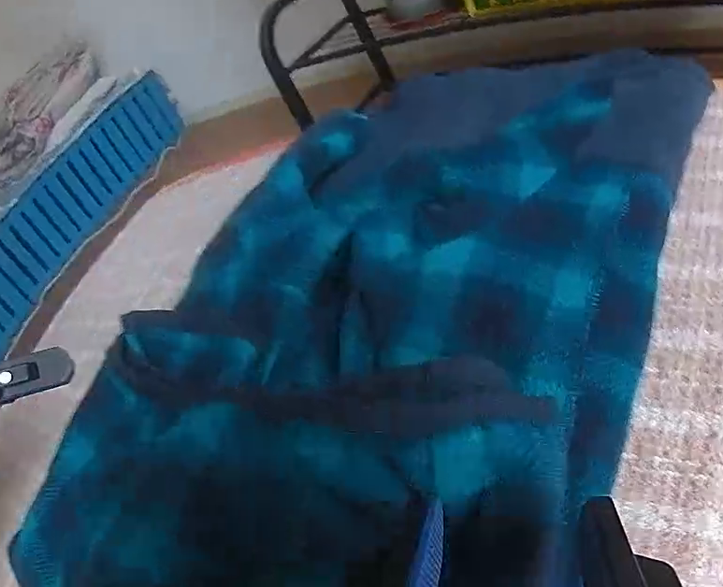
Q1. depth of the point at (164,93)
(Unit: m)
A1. roughly 2.05 m

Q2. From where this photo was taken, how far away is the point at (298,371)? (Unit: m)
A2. roughly 0.26 m

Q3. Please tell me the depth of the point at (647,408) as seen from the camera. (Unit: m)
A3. roughly 0.20 m

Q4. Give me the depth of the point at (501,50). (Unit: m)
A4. roughly 1.24 m

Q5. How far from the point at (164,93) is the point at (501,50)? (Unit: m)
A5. roughly 1.37 m

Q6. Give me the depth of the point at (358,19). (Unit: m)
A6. roughly 1.25 m

